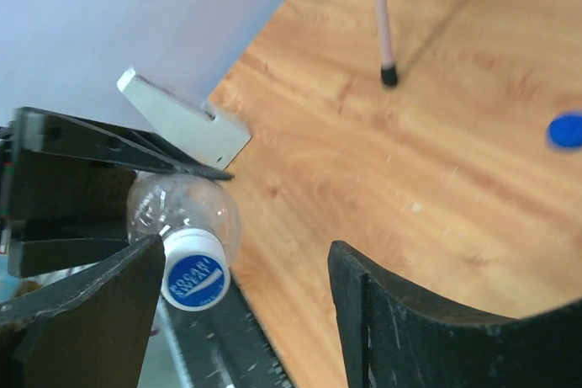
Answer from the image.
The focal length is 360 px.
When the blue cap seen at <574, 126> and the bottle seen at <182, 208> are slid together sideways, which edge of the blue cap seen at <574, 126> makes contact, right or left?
Left
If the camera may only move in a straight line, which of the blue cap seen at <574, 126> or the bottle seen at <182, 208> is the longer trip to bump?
The blue cap
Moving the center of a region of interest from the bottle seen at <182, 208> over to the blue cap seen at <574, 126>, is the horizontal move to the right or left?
Right
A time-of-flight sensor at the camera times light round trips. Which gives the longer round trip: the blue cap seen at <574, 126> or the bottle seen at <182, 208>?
The blue cap
